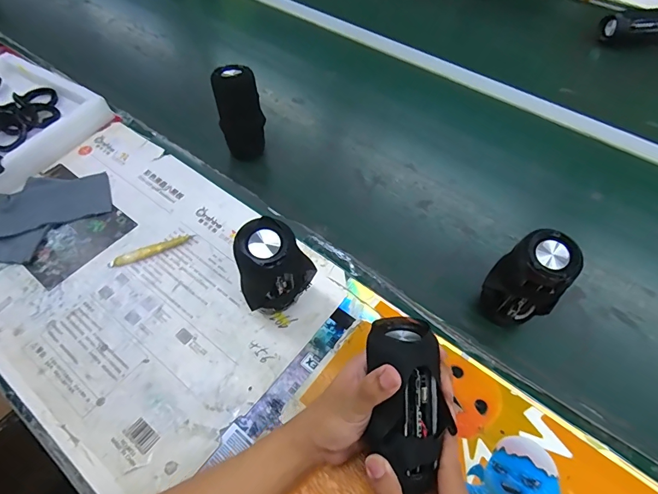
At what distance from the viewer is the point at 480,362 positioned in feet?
1.599

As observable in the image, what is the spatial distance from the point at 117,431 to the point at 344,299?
0.983 feet

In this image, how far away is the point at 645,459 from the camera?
0.432 metres

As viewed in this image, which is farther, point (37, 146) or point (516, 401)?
point (37, 146)

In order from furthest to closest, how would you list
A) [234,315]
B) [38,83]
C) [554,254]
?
[38,83]
[234,315]
[554,254]

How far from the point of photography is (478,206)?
2.123ft

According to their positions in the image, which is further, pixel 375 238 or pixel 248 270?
pixel 375 238

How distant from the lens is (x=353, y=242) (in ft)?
2.017

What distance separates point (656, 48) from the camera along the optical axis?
94.6 centimetres

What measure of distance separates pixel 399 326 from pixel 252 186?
39.0 cm

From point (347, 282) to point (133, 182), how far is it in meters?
0.389

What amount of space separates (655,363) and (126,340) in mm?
664

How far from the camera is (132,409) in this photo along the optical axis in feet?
1.481

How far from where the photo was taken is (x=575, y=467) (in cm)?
41.8

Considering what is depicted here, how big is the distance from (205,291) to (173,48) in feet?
2.300

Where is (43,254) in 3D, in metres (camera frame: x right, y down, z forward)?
(-0.410, 0.011, 0.571)

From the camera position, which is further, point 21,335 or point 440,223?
point 440,223

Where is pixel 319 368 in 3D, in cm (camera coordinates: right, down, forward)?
(-1.1, 14.5, 47.6)

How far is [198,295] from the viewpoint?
0.533 m

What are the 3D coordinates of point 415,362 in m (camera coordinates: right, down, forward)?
(0.074, 0.099, 0.341)

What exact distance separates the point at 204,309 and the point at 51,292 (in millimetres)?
215

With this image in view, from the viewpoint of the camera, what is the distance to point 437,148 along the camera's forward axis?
0.698 meters

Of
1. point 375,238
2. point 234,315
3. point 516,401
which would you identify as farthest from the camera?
point 375,238
